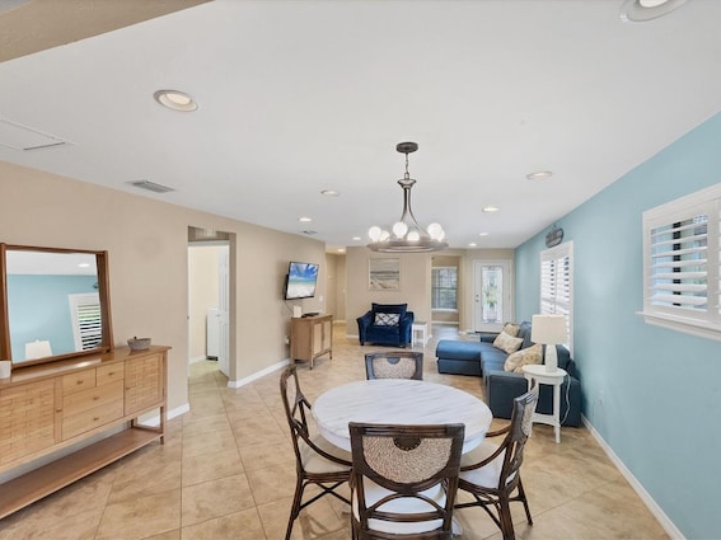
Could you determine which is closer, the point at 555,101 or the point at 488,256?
the point at 555,101

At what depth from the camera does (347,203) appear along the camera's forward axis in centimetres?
383

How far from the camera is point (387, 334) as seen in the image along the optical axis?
793 cm

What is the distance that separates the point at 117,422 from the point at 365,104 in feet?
10.2

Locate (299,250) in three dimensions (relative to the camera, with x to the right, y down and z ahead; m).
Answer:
(-1.20, -0.38, 6.79)

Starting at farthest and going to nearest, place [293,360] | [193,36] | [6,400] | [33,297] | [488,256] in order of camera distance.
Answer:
[488,256] → [293,360] → [33,297] → [6,400] → [193,36]

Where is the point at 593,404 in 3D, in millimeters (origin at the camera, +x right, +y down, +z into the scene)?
(2305, 1334, 3446)

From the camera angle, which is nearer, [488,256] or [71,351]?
[71,351]

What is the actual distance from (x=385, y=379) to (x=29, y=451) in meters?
2.46

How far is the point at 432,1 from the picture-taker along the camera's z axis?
1041 mm

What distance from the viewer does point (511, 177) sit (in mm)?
2837

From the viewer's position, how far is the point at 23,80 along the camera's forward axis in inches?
57.6

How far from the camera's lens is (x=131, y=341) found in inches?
124

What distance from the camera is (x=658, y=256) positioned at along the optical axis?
2.29 m

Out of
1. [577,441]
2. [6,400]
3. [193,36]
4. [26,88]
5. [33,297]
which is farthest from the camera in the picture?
[577,441]

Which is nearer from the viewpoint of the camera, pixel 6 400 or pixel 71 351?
pixel 6 400

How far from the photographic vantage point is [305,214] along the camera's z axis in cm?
446

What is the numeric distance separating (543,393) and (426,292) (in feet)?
17.1

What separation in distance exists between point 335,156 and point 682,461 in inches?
110

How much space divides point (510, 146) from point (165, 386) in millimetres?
3614

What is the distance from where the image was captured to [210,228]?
4.47m

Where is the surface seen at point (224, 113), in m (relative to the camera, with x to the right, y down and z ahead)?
(-0.69, -0.79, 1.76)

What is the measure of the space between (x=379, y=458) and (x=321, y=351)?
503 cm
